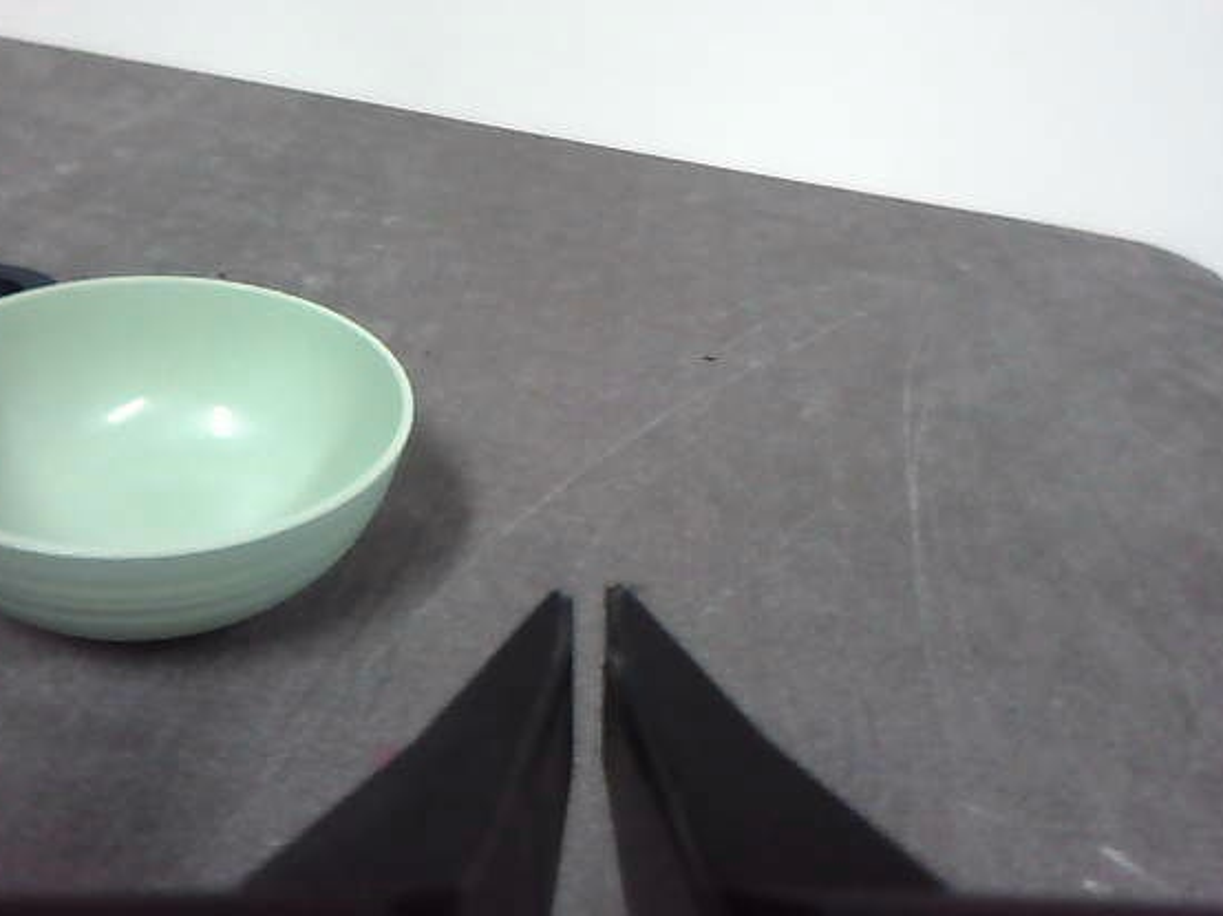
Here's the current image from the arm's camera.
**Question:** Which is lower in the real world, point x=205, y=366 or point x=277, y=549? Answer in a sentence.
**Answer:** Point x=205, y=366 is lower.

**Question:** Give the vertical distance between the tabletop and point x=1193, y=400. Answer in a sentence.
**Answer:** Its height is 0.0 centimetres.

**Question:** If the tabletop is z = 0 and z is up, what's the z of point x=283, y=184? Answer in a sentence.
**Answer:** Its height is 0.0 centimetres.

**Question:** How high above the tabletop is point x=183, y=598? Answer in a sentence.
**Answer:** It's 3.6 centimetres up.

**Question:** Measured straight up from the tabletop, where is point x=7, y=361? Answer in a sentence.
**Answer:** It's 3.9 centimetres up.

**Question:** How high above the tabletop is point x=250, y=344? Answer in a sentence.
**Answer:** It's 3.6 centimetres up.

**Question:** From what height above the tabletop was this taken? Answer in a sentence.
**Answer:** It's 21.9 centimetres up.

